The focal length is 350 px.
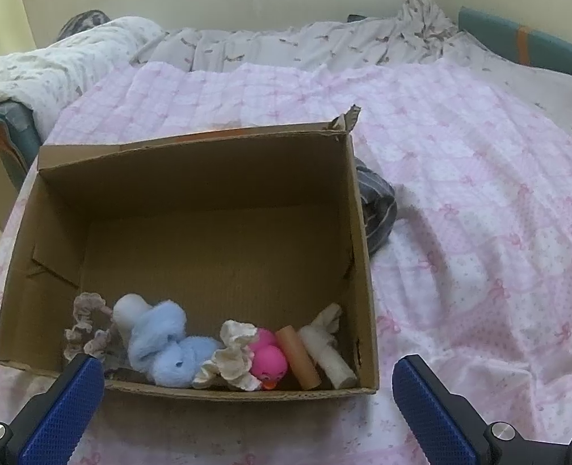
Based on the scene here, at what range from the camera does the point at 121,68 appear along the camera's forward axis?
83.0 cm

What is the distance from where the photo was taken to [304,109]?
64.4 centimetres

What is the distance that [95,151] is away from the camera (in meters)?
0.37

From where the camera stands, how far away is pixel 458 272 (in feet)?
1.05

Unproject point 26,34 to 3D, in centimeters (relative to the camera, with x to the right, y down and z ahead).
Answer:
(-256.9, -213.9, 241.6)

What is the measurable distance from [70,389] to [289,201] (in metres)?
0.28

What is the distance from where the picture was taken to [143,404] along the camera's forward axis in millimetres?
240

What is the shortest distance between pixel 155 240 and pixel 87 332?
116mm

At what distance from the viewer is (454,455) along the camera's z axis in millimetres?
63

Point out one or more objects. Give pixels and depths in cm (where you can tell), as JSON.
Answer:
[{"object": "cream scrunchie", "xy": [234, 354], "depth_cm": 21.2}, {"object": "open cardboard box", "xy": [26, 229], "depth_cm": 24.7}, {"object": "orange tube", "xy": [299, 357], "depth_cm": 24.2}, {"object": "pink rubber duck", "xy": [270, 360], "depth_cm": 24.1}, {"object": "white roll", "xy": [327, 348], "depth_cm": 24.3}, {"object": "beige lace scrunchie", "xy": [86, 329]}]

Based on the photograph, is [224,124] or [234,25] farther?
[234,25]

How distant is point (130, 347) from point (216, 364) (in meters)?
0.07

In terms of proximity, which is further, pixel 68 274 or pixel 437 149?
pixel 437 149

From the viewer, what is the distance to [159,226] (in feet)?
1.13

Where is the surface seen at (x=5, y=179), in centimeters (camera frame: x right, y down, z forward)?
(-77.3, -16.9, 73.6)

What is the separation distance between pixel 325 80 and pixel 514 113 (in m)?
0.46

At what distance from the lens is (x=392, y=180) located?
439 millimetres

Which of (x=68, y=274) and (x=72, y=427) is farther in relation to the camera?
(x=68, y=274)
